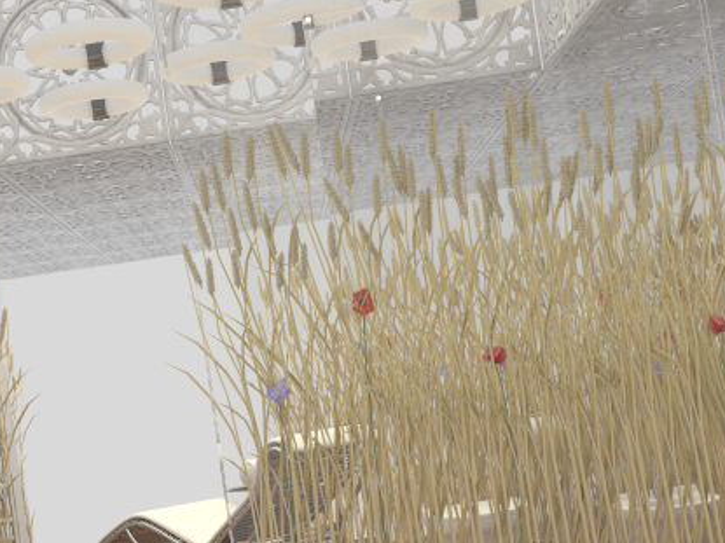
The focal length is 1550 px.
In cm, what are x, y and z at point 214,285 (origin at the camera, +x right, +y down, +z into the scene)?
(-40, 4, 416)

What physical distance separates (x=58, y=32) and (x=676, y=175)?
4.71 metres

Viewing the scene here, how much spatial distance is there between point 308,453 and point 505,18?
128 centimetres

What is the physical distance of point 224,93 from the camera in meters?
4.21

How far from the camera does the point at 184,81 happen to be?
4.21 meters

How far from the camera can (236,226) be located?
4.18 metres

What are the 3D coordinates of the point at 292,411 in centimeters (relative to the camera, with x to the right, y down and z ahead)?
(-19, 38, 415)

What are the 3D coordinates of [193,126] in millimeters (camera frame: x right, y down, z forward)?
(-459, -392, 4195)

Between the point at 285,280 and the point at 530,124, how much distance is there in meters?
0.78

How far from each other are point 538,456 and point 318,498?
1.96ft

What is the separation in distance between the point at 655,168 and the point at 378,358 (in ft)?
2.94

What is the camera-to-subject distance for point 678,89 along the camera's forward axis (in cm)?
427

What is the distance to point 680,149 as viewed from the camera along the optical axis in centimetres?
426

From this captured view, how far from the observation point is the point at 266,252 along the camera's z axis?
165 inches

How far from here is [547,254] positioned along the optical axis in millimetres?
4217

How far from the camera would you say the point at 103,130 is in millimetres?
10521

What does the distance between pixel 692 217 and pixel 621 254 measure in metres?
0.21

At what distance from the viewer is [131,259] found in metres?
17.6
